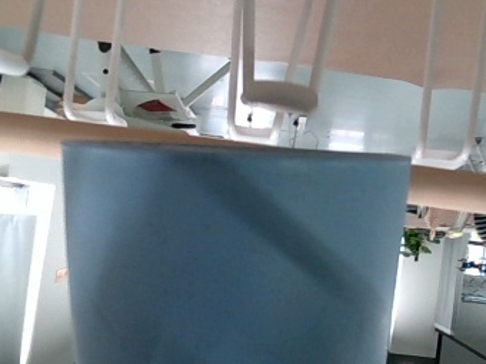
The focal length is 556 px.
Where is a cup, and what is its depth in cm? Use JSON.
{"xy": [239, 349], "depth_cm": 10.2}
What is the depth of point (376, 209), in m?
0.105
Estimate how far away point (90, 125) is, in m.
0.180
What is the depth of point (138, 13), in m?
0.526
